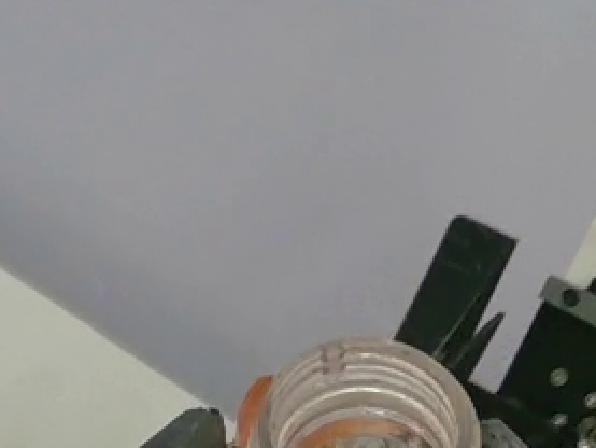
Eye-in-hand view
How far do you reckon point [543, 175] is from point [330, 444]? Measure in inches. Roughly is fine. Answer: 23
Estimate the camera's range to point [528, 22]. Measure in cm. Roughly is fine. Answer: 65
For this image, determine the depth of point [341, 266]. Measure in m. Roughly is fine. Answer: 0.75
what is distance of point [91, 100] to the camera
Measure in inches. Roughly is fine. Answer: 29
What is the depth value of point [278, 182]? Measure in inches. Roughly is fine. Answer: 29
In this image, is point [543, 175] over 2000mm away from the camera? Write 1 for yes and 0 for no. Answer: 0
